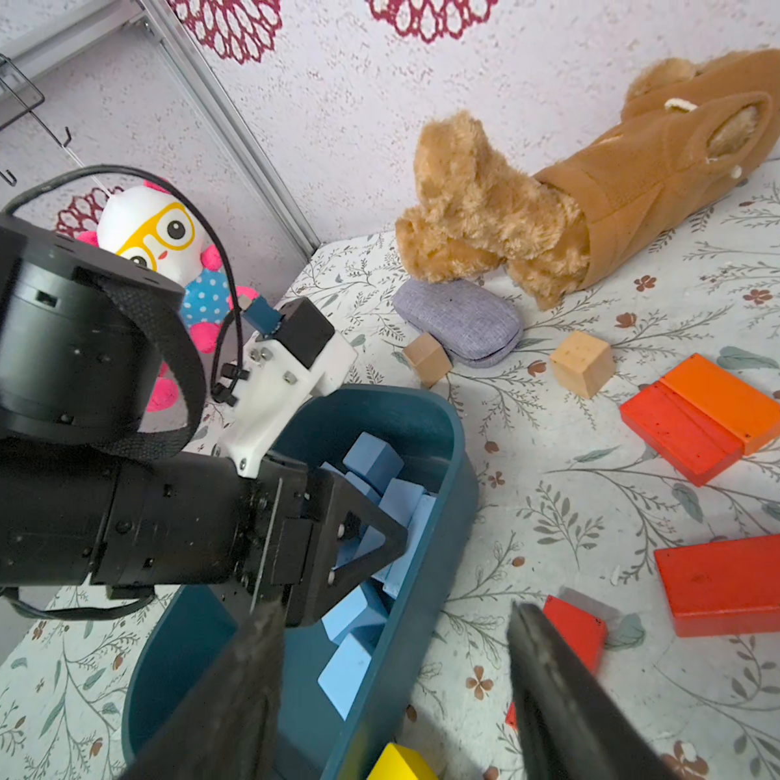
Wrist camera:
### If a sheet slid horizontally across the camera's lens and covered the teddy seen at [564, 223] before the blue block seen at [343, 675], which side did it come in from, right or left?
right

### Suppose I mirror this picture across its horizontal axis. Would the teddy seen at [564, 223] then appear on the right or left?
right

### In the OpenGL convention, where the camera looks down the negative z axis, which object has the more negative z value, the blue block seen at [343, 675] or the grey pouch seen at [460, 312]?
the grey pouch

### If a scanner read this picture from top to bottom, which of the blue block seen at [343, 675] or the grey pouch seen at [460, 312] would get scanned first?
the grey pouch

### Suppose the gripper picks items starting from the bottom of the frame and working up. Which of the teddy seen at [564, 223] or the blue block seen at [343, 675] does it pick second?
the teddy

